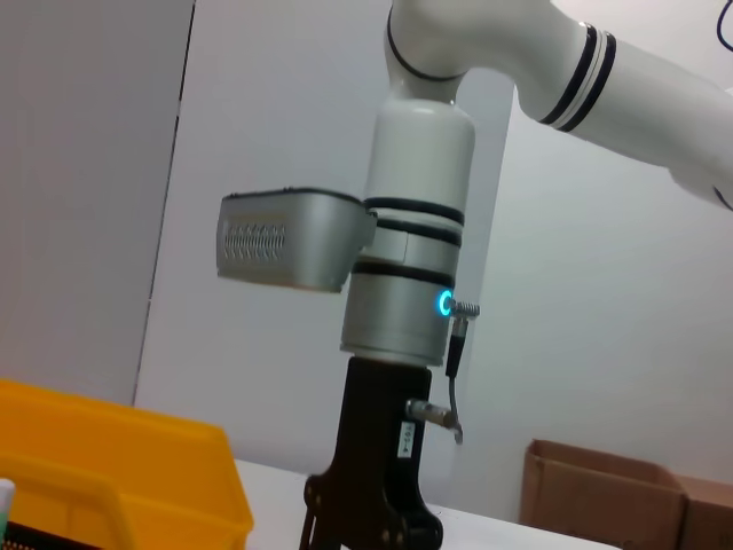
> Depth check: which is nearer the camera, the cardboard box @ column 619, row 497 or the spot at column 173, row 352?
The spot at column 173, row 352
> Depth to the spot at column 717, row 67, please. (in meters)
2.475 m
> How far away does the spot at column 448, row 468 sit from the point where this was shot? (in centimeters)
81.2 cm
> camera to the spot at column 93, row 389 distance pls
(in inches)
30.6 in
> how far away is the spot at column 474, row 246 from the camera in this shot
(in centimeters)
81.4 cm
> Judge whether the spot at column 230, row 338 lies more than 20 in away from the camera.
Yes
